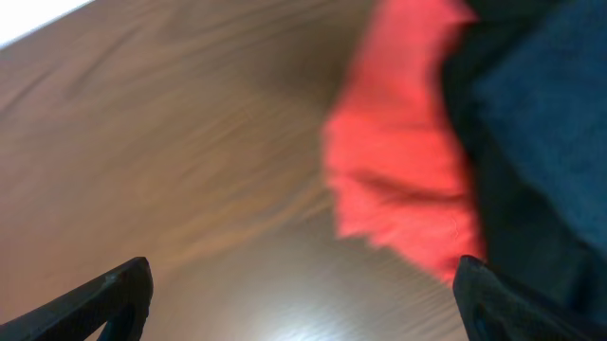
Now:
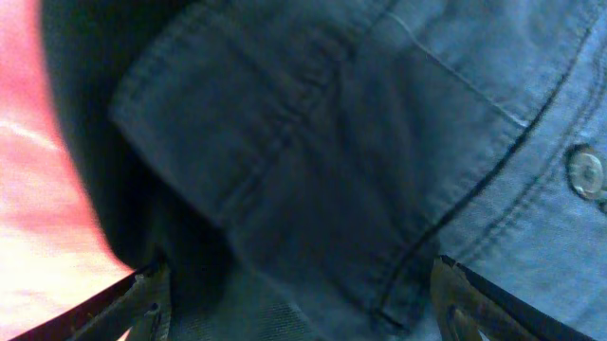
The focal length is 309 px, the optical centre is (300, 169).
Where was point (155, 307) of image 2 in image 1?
on the gripper
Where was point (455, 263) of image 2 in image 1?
on the gripper
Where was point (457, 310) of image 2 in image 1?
on the gripper
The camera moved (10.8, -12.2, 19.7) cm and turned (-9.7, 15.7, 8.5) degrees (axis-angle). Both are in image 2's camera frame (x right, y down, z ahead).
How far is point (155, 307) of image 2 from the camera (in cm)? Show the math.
Match in image 1: it moves with the camera, so can't triangulate
Depth ~ 8.4 cm
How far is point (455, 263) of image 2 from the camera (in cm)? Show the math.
Match in image 1: it moves with the camera, so can't triangulate
Depth ~ 8.6 cm
